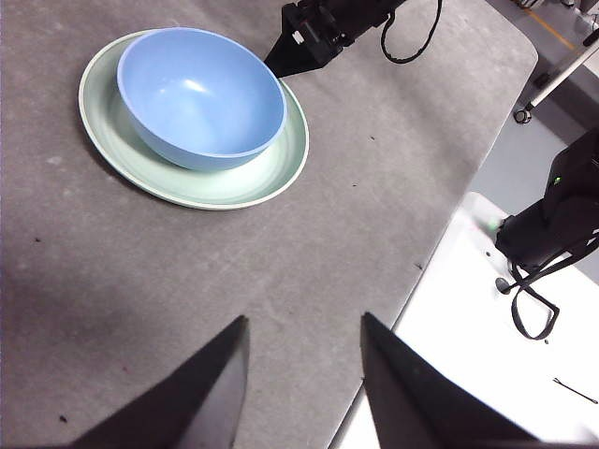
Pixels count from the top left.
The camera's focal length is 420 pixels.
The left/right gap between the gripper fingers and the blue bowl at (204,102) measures 4 in to the left.
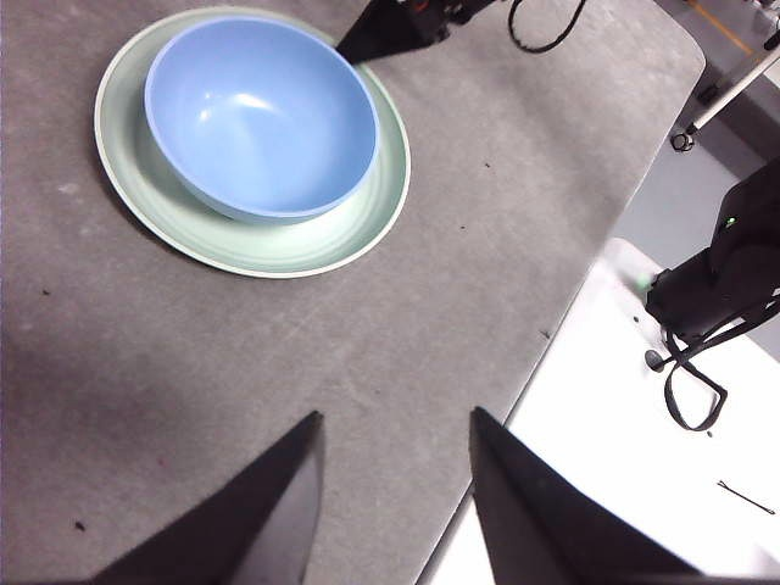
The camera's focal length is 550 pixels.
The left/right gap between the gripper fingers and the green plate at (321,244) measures 2 in to the left.
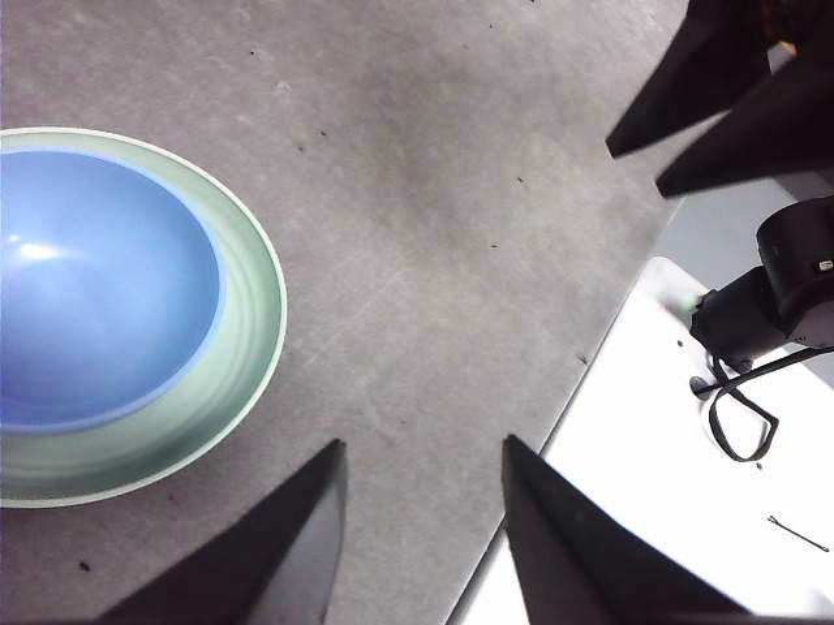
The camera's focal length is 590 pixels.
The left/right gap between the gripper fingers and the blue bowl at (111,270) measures 7 in to the left.
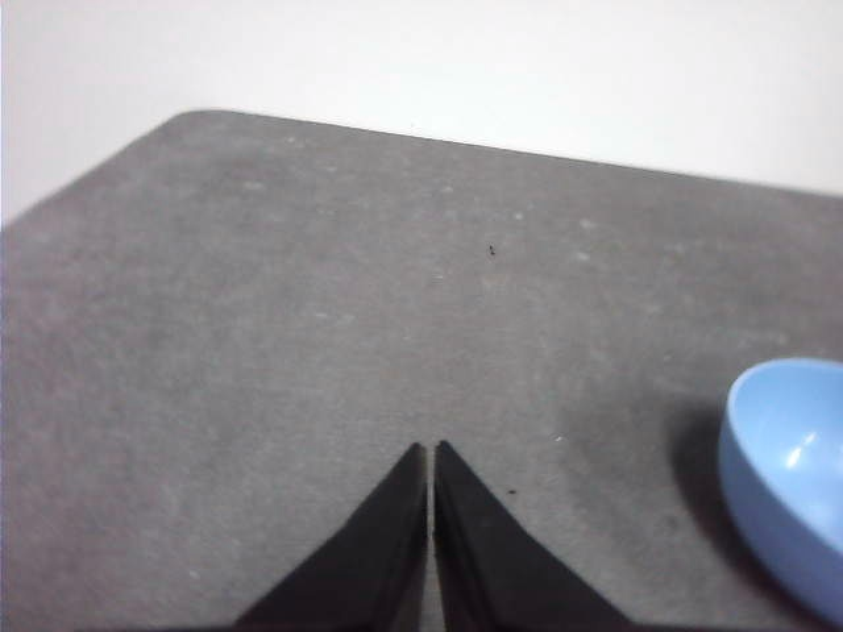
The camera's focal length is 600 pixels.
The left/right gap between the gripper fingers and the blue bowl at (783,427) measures 7 in to the right.
